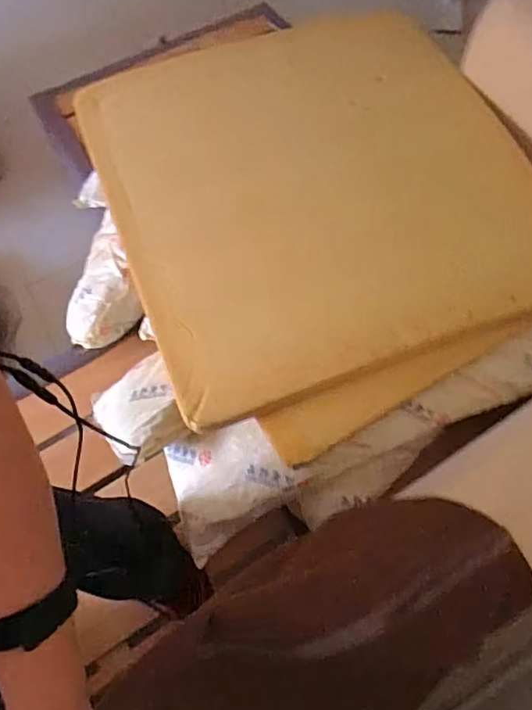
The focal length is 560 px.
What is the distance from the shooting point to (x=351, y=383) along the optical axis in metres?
1.02

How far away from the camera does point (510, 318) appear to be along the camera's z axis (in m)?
1.09

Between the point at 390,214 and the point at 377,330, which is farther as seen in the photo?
the point at 390,214

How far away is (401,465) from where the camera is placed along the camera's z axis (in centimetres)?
111.8

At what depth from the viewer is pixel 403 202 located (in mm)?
1252

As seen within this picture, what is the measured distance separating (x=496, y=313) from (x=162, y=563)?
805mm

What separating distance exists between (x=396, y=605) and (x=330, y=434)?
18.60 inches

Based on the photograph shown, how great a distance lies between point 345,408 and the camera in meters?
1.02

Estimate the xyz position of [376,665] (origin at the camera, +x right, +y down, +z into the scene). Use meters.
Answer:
(0.119, 0.333, 0.603)

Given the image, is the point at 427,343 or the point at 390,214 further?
the point at 390,214

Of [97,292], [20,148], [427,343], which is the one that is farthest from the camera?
[20,148]

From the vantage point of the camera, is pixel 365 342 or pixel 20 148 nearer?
pixel 365 342

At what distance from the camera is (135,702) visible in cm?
50.0

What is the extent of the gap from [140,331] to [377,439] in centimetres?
56.7

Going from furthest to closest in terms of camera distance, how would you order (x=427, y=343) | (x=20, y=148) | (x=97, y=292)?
(x=20, y=148)
(x=97, y=292)
(x=427, y=343)

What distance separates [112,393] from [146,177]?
52.3 centimetres

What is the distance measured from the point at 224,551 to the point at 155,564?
0.14 m

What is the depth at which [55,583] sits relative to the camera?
1.192 ft

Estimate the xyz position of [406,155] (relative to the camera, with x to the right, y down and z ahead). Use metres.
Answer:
(0.328, -0.463, 1.272)

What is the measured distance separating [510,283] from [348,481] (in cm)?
52.1

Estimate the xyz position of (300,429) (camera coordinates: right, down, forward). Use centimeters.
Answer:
(6.4, 13.6, 102.5)

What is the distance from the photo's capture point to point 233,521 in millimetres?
1091

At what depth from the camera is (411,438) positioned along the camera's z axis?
3.527 ft
